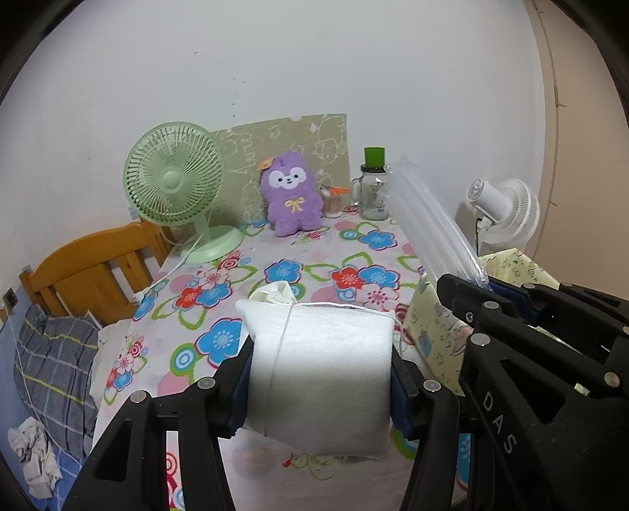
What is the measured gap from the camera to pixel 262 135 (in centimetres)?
55.8

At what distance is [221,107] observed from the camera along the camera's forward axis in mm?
486

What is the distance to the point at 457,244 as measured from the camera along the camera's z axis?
4.57 inches

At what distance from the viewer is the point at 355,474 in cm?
16.9

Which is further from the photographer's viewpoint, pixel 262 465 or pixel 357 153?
pixel 357 153

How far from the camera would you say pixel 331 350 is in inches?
3.52

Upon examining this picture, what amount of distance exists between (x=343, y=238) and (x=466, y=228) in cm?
65.7

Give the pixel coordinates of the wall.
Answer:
(314, 58)

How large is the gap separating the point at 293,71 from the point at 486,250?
0.889 m

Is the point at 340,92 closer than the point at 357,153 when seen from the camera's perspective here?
Yes

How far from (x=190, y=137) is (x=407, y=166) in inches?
16.24

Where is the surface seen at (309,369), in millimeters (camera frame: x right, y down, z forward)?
(-3, 35, 85)

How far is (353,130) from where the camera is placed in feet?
1.959

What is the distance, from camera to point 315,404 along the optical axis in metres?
0.079

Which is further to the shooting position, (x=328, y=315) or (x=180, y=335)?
(x=180, y=335)

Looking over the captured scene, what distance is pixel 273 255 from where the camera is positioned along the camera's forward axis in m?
0.513

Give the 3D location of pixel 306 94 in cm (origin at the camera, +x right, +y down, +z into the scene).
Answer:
(-3.1, -48.1, 51.5)

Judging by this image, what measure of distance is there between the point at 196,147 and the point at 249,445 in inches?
18.66
